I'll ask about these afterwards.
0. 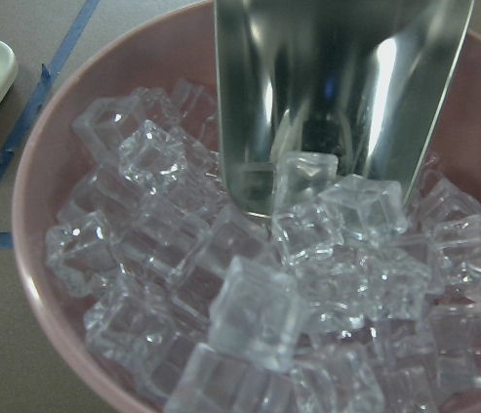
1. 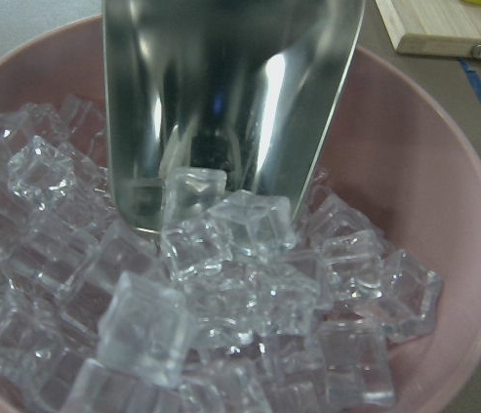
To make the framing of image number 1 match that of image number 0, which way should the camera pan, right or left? left
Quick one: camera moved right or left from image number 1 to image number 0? left
